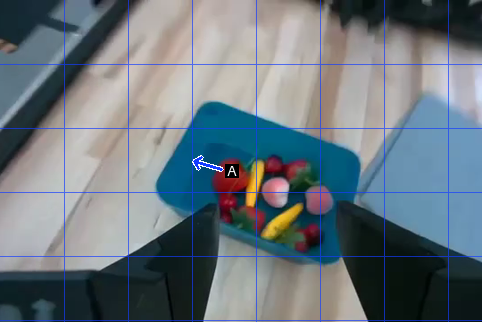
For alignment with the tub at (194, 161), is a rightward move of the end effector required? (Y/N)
N
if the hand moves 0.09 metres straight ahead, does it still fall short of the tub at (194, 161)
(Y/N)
Y
